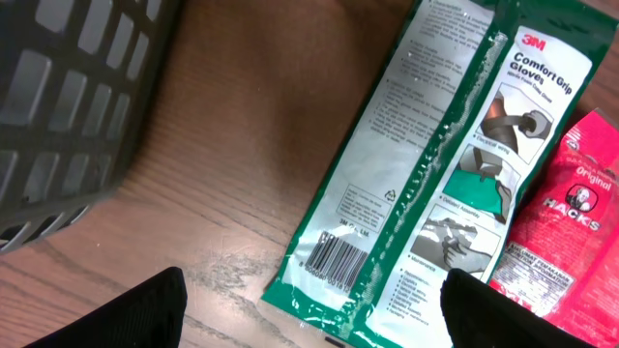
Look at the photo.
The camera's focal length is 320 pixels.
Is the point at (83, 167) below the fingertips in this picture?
No.
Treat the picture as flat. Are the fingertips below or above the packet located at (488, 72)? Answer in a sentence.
The fingertips appear below the packet located at (488, 72) in the picture.
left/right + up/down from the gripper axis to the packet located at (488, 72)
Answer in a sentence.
The end effector points straight at the packet located at (488, 72) after shifting 123 millimeters right and 41 millimeters up.
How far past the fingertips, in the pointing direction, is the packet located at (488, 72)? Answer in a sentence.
For the fingertips to be even with the packet located at (488, 72), the arm must advance 154 millimeters.
